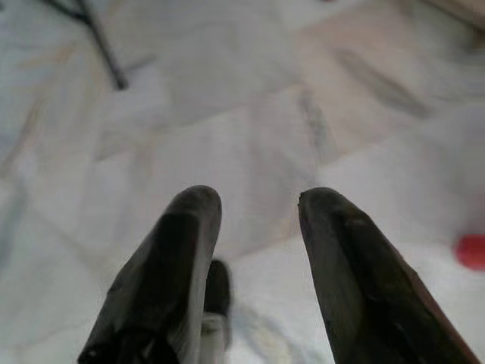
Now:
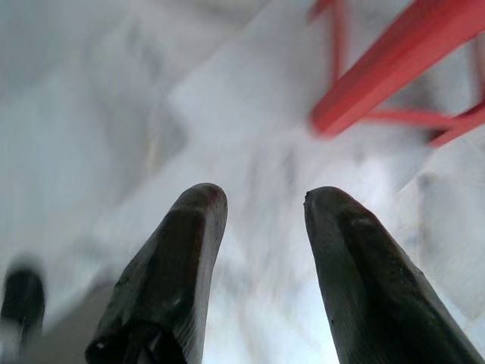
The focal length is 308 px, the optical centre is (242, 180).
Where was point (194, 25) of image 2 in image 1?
[362, 102]
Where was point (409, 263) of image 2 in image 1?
on the gripper
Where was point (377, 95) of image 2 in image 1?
out of view
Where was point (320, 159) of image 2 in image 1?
[455, 289]
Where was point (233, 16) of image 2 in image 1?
[403, 101]
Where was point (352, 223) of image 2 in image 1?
on the gripper
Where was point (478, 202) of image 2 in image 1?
out of view
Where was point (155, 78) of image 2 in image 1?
[311, 148]
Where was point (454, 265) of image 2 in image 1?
out of view
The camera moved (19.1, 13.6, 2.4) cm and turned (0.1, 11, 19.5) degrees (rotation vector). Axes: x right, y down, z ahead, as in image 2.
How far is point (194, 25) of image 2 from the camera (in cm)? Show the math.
Match in image 1: (362, 102)
Lens distortion: small
Without the rotation = (362, 102) rotated by (-0.1, -11, -19.5) degrees = (268, 82)
Parallax in x = 268 - 194 = 74 px
Pixels from centre = 268 - 242 = 26 px
Depth = (focal length * move right - pixels from centre * move ahead) / parallax = (308 * 19.1 - 26 * 2.4) / 74 = (5882.8 - 62.4) / 74 = 5820.4 / 74 = 78.7 cm
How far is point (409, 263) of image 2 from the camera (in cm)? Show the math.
Match in image 1: it moves with the camera, so can't triangulate
Depth: about 6.2 cm
